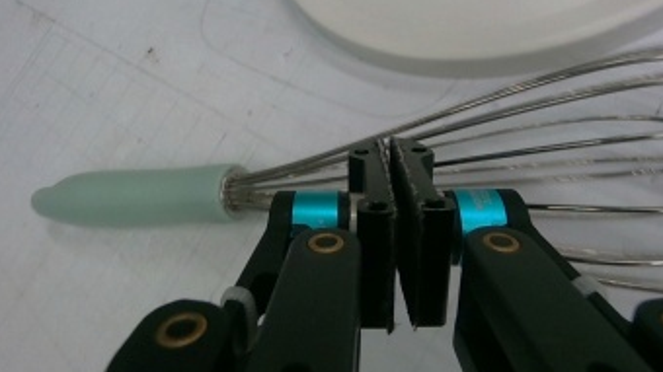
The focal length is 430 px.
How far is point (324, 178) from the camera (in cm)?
16.2
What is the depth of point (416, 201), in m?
0.08
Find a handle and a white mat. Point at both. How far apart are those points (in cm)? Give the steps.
Handle: pixel (135, 195), depth ≈ 17.8 cm
White mat: pixel (77, 43), depth ≈ 26.0 cm
Difference in the image plane ≈ 11.6 cm
Depth difference = 26.0 − 17.8 = 8.2 cm
Distance = √(difference in the image plane² + depth difference²) = √(11.6² + 8.2²) = 14.2 cm
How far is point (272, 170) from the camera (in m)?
0.17
